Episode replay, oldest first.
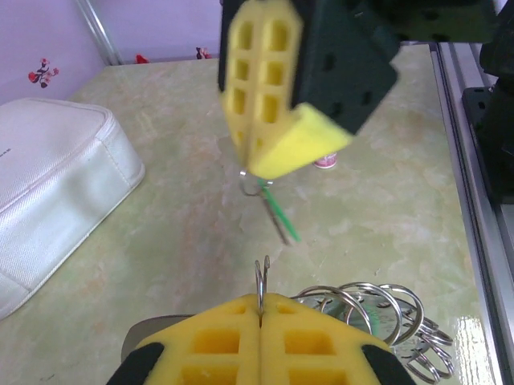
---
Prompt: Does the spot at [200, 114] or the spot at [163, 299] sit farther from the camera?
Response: spot at [200, 114]

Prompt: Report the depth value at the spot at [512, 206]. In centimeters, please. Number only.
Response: 29.7

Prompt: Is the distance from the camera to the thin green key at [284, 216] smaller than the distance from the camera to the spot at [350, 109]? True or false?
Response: False

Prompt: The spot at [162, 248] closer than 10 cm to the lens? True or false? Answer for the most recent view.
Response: False

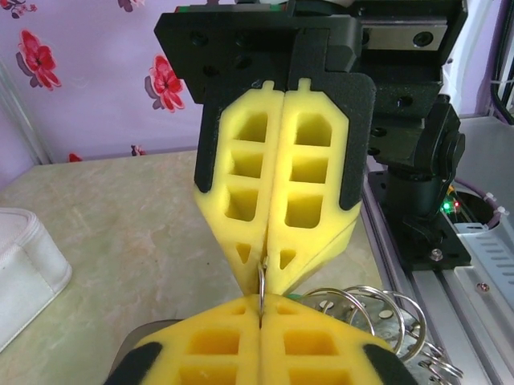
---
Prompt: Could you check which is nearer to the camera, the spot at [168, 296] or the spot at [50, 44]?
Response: spot at [168, 296]

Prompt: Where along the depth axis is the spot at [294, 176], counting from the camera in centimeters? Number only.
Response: 9.8

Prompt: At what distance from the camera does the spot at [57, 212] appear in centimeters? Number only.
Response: 54.9

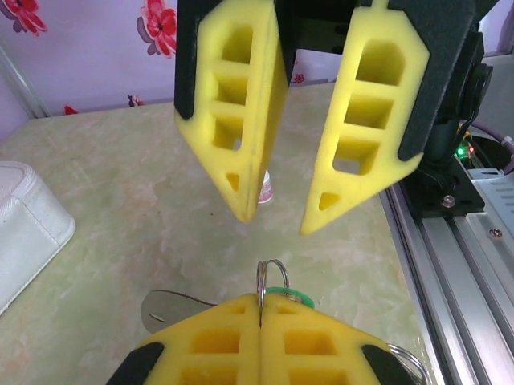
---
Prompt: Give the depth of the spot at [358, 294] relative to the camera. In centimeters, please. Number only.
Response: 27.5

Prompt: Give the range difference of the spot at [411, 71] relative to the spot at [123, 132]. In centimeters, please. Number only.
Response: -51.8

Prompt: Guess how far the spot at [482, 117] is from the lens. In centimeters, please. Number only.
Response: 45.3

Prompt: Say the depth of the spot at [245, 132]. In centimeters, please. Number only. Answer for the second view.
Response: 10.3

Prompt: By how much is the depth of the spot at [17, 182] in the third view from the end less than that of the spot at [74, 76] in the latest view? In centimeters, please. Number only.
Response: 39.0

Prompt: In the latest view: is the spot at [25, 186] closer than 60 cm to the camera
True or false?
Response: True

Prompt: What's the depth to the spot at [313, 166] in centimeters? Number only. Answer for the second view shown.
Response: 9.4

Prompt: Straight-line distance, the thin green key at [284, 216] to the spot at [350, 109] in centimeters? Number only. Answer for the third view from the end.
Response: 22.8

